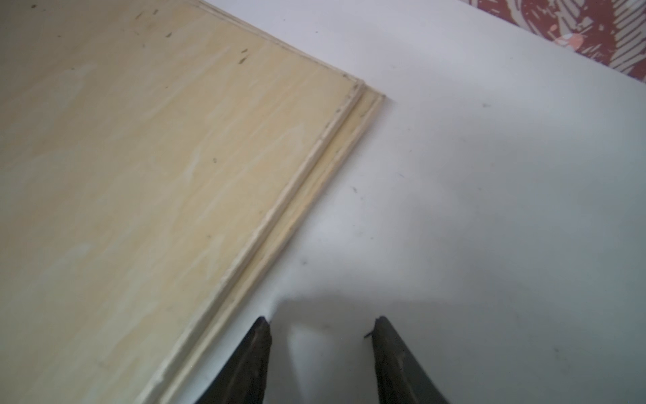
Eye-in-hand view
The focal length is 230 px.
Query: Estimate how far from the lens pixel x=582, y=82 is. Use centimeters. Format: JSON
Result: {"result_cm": 14.8}
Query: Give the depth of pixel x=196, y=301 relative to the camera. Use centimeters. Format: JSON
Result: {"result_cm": 8.2}
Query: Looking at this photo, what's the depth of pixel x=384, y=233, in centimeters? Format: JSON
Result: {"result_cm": 11.1}
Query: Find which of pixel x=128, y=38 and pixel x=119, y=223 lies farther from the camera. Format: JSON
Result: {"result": "pixel x=128, y=38"}
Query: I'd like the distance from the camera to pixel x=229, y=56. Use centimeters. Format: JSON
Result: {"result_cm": 12.5}
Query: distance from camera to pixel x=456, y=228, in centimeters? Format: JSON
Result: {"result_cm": 11.2}
